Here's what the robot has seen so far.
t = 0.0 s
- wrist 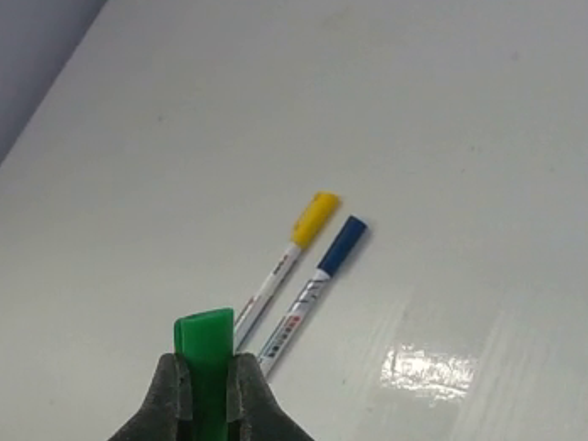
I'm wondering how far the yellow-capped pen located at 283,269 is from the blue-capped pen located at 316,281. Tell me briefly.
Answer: approx 3.0 cm
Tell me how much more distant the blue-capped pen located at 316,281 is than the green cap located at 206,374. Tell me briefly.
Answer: About 27.6 cm.
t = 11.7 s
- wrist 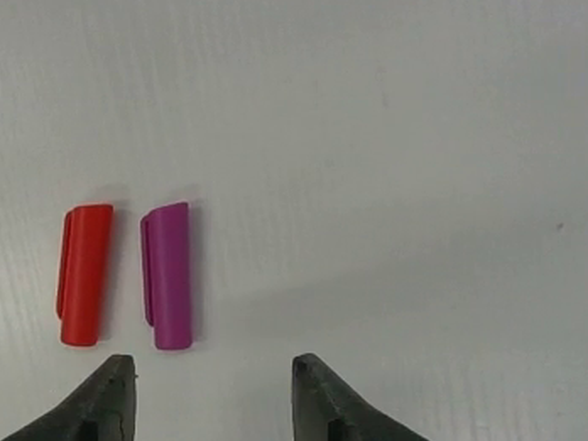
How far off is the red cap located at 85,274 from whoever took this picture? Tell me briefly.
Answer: The depth is 18.3 cm.
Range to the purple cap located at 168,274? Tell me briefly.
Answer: Estimated at 18.4 cm.
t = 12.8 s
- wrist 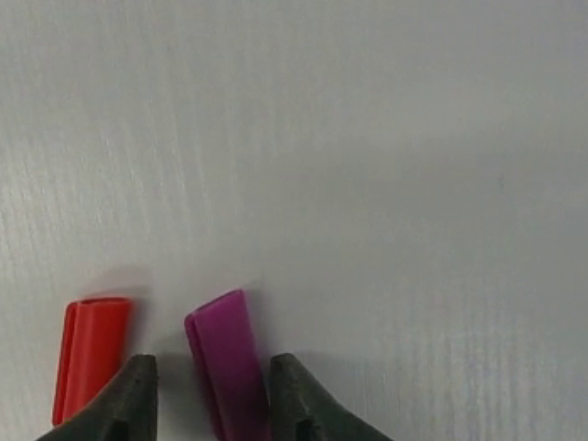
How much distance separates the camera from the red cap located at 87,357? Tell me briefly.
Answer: Roughly 13.7 cm.
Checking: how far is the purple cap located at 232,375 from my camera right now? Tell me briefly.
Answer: Roughly 14.2 cm from the viewpoint.
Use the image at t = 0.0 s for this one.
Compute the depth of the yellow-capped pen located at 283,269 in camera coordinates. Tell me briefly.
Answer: About 42.4 cm.
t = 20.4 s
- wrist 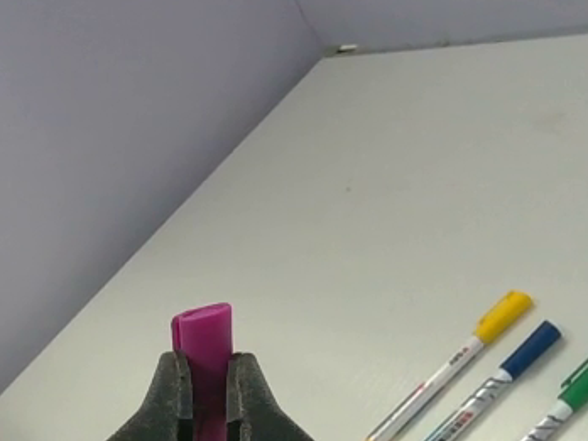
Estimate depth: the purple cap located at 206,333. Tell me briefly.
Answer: 13.7 cm, roughly.
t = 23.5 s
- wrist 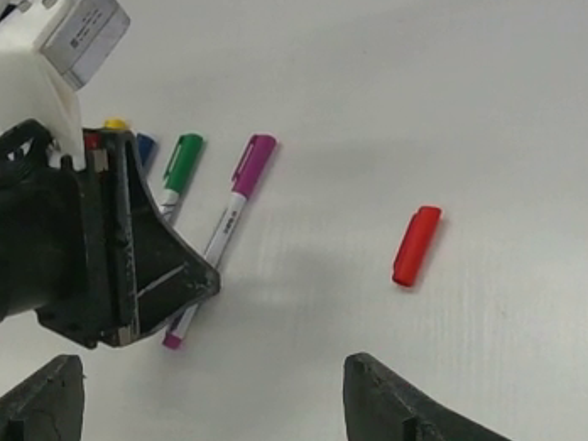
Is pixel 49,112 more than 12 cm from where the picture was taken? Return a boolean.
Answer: true
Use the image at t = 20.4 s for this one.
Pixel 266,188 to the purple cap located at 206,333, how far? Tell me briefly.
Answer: It's about 57.7 cm.
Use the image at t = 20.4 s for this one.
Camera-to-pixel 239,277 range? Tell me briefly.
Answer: I'd estimate 61.2 cm.
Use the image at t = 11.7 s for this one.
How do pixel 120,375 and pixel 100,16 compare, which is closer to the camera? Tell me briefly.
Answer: Closer: pixel 120,375
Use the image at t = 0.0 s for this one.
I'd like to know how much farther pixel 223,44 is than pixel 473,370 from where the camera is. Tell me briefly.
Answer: Something like 29.9 cm.
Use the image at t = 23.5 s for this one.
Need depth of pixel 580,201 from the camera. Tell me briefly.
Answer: Roughly 33.1 cm from the viewpoint.
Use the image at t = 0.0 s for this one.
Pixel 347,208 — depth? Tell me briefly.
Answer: 43.7 cm, roughly.
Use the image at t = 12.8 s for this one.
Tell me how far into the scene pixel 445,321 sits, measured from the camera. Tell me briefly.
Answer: Pixel 445,321 sits about 15.0 cm away.
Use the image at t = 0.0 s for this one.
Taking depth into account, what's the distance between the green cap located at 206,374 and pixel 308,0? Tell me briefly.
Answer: It comes to 52.5 cm.
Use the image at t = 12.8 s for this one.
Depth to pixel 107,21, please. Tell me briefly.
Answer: Its depth is about 13.8 cm.
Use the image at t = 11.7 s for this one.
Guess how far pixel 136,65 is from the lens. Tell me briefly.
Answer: The camera is 19.3 cm from pixel 136,65.
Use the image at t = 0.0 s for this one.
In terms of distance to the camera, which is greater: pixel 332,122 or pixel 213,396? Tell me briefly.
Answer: I think pixel 332,122.
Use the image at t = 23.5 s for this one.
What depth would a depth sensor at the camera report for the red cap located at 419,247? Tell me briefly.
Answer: The depth is 34.1 cm.
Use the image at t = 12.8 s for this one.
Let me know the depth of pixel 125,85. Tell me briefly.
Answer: Roughly 14.0 cm from the viewpoint.
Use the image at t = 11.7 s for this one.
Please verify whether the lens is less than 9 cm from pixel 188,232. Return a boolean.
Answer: false
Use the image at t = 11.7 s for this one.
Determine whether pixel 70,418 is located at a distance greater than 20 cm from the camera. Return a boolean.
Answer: false
